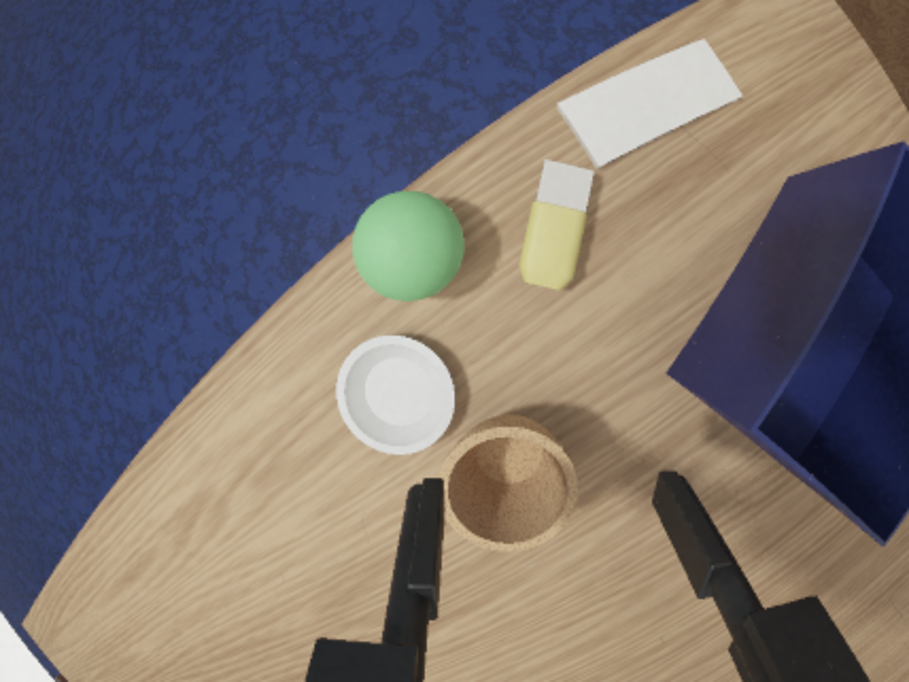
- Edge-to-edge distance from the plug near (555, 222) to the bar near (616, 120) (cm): 0.5 cm
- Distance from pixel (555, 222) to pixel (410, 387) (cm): 9.3 cm
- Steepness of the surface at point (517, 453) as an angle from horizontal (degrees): 0 deg
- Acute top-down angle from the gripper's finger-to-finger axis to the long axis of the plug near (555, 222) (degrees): 78 deg
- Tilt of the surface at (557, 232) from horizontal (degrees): 0 deg
